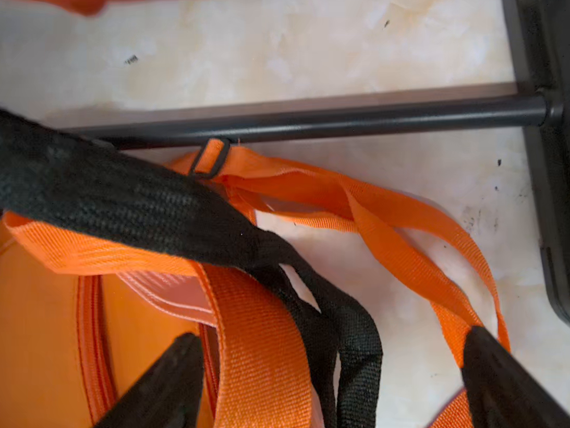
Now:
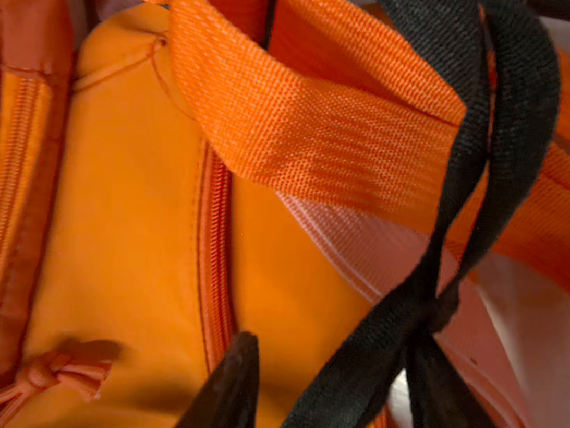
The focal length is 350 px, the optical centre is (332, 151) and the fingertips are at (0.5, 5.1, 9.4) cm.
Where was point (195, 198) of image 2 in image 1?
[74, 303]
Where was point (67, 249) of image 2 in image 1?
out of view
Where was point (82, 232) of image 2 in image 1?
out of view
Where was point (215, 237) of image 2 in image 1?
[91, 326]
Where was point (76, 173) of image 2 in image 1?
out of view
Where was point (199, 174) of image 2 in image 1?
[76, 287]
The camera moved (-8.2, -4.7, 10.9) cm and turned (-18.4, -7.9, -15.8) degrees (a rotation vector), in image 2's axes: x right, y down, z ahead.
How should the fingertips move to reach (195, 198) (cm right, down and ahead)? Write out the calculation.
In image 1: (74, 303)
Lens distortion: small, but non-square pixels can throw off triangulation
Estimated depth: about 14.3 cm
Right of the camera = (x - centre x) * depth / focal length = (195 - 332) * 14.3 / 350 = -5.6 cm
Down from the camera = (y - centre y) * depth / focal length = (198 - 151) * 14.3 / 350 = 1.9 cm
Offset = (right, down, depth) - fingertips = (-5.6, 1.9, 14.3) - (0.5, 5.1, 9.4) = (-6.1, -3.2, 4.9) cm
Between the fingers? no
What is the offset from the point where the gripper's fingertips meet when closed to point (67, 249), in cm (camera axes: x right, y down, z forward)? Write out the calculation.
In image 1: out of view, so can't triangulate
Estimated depth: about 15.4 cm
Right of the camera: about -11.7 cm
Down from the camera: about 4.0 cm
Offset = (right, down, depth) - fingertips = (-11.7, 4.0, 15.4) - (0.5, 5.1, 9.4) = (-12.2, -1.1, 6.0) cm
Between the fingers? no
